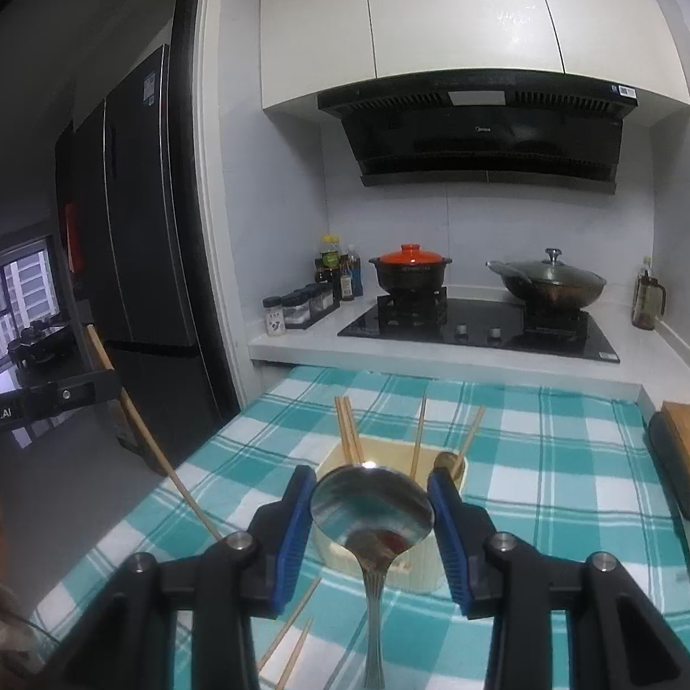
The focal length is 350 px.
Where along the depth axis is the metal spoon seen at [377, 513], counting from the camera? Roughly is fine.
10 cm

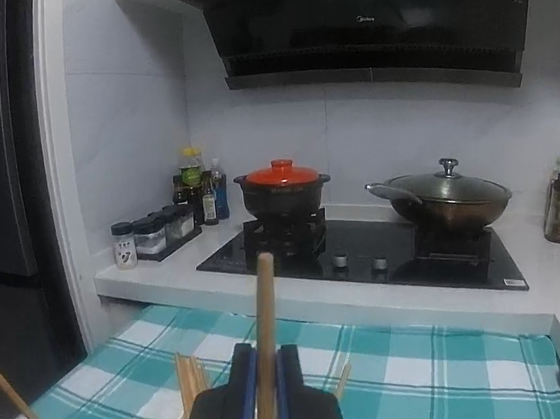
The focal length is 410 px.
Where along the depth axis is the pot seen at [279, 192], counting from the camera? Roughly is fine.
96 cm

